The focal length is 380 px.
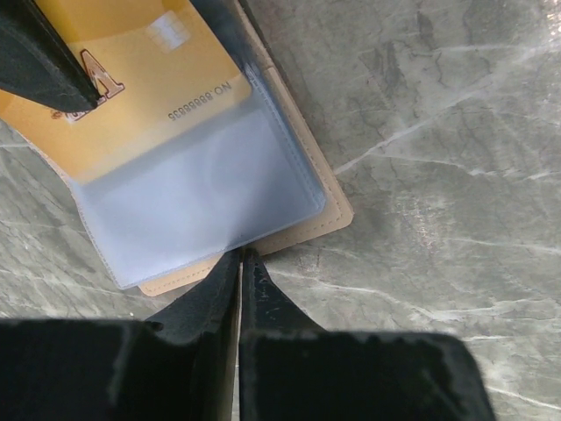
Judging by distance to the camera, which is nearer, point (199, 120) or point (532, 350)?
point (199, 120)

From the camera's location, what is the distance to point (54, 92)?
10.9cm

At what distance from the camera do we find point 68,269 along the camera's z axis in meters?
0.186

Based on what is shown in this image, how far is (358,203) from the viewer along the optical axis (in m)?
0.131

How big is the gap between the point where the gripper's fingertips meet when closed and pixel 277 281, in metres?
0.018

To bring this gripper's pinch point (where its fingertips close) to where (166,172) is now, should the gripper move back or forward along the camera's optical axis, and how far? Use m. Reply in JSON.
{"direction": "back", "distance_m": 0.019}

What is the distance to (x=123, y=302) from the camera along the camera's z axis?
0.615 ft

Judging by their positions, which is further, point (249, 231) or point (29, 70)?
point (249, 231)

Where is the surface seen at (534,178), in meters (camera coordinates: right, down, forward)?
(0.074, -0.009, 0.114)

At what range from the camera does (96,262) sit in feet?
0.586

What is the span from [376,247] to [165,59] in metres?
0.094

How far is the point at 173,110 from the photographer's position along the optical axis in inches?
4.66

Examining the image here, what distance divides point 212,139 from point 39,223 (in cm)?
11.3

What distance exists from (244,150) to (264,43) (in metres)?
0.032

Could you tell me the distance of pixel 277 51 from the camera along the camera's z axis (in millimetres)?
114

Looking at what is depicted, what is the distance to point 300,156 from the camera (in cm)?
12.0

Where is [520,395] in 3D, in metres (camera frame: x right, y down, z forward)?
(0.095, 0.074, 0.154)

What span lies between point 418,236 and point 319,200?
0.037m

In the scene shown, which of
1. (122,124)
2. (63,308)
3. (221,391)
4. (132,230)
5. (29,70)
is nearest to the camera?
(221,391)

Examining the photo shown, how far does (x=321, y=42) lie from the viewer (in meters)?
0.110

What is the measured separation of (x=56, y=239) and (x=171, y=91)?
0.362ft

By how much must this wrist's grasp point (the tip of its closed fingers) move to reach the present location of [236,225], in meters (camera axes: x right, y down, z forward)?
(-0.001, -0.013, -0.015)

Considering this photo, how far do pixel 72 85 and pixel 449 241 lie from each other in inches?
5.08

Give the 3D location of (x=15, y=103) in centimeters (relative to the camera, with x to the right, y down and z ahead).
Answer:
(-8.9, -3.6, 12.1)

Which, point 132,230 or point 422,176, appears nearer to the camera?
point 422,176

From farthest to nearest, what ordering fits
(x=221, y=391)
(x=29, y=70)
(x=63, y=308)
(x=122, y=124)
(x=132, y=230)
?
(x=63, y=308) → (x=132, y=230) → (x=122, y=124) → (x=29, y=70) → (x=221, y=391)

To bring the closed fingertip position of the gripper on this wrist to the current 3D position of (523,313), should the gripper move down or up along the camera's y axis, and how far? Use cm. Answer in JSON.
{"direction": "down", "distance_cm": 1.8}
